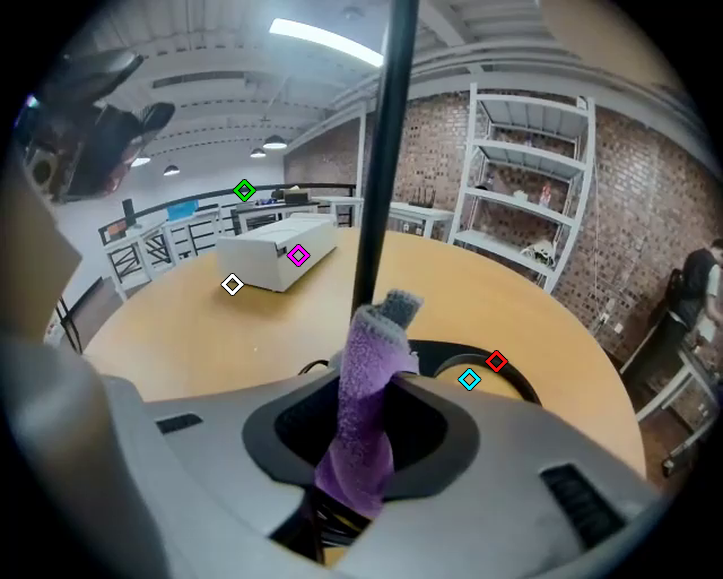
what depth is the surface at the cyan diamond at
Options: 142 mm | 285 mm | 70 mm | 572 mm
142 mm
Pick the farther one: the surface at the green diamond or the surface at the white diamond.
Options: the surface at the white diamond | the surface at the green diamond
the surface at the green diamond
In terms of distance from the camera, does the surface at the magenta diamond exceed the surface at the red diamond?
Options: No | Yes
Yes
